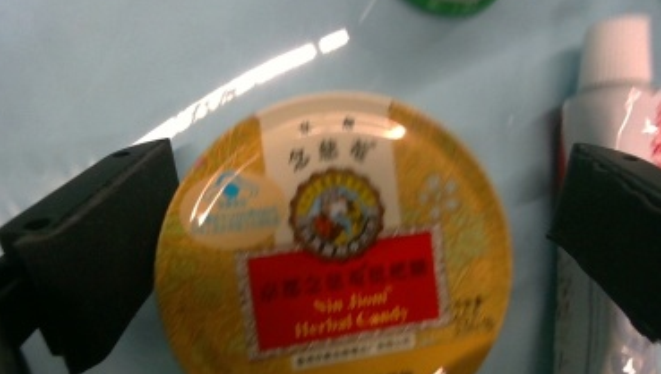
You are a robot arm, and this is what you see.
the round yellow herbal candy tin at pixel 335,253 depth (inches):
3
distance the white tube at pixel 617,111 to the point at 418,65 (inches):
2
the white tube at pixel 617,111 depth from viewpoint (inches):
3
the point at 418,65 distance to camera (inches):
4
